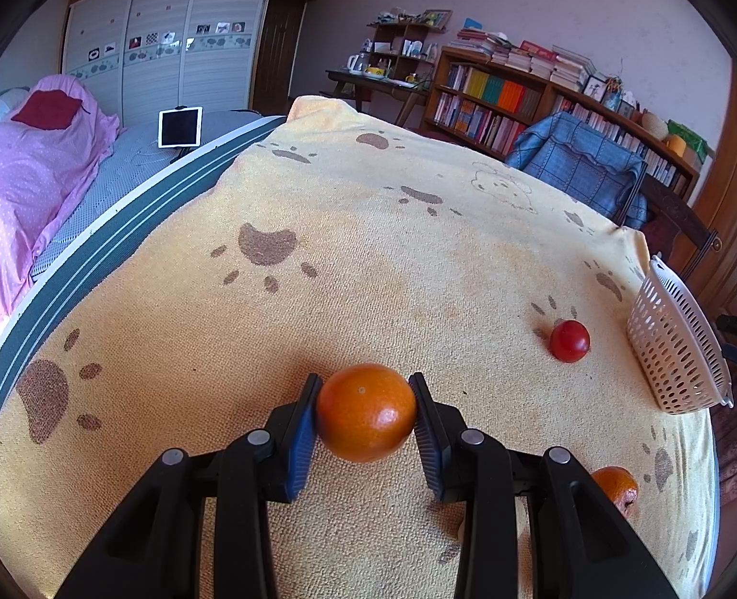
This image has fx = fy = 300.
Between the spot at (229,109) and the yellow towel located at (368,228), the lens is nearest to the yellow towel located at (368,228).
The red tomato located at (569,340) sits 16.3 centimetres from the camera.
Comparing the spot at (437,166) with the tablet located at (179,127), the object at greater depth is the tablet located at (179,127).
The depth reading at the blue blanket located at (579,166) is 87.6 centimetres.
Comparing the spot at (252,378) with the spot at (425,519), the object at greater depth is the spot at (252,378).
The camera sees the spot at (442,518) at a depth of 9.8 centimetres.
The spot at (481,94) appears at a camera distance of 137.0 centimetres.
